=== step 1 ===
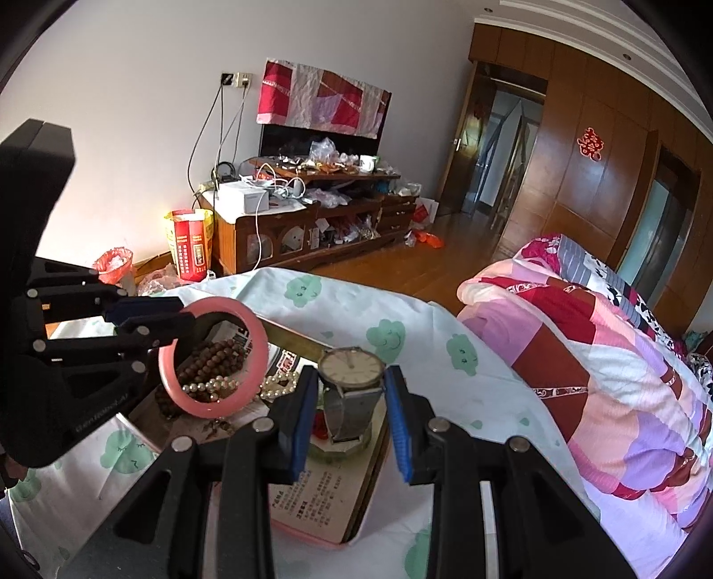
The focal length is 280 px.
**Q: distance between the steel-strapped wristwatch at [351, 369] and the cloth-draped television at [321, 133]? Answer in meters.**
about 1.597 m

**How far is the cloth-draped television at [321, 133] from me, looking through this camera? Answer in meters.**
about 1.350 m

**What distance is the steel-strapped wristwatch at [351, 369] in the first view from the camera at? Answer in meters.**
about 0.123 m

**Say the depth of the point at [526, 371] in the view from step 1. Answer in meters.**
about 0.405 m

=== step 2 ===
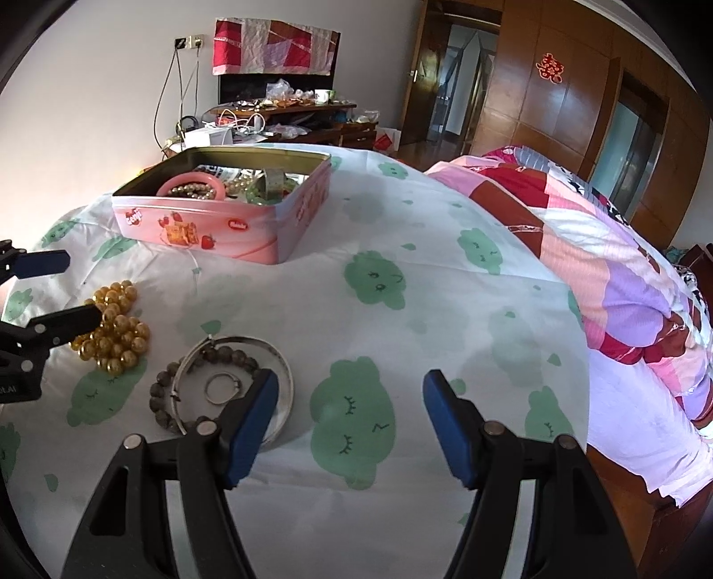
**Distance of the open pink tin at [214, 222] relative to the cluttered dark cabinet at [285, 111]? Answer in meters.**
about 1.328 m

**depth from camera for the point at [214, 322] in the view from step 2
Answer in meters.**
about 0.155 m

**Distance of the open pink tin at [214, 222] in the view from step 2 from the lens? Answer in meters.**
about 0.178 m

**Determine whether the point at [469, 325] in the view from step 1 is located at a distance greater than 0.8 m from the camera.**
no

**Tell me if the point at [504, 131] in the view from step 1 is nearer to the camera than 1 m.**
no

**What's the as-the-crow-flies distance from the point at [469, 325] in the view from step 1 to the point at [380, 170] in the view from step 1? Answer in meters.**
about 1.384 m

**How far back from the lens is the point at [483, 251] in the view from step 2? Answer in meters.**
about 0.236 m

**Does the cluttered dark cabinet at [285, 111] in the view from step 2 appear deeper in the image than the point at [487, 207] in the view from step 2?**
yes

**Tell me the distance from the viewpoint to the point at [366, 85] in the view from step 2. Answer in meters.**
about 1.886 m

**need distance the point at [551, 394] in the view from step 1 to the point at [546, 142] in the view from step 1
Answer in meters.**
about 2.832 m

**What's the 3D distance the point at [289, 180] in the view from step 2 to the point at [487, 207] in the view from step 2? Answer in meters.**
about 0.394 m

